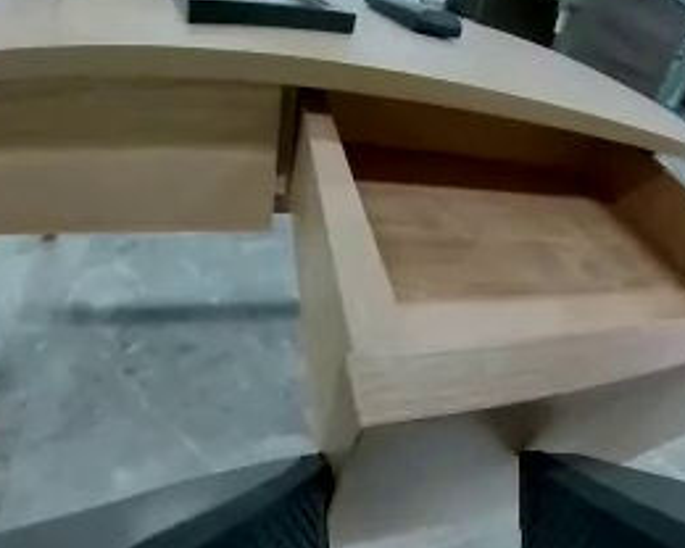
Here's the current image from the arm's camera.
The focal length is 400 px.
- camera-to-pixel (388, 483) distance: 9.4 cm
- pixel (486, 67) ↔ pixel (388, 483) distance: 28.7 cm
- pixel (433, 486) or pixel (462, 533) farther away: pixel (462, 533)
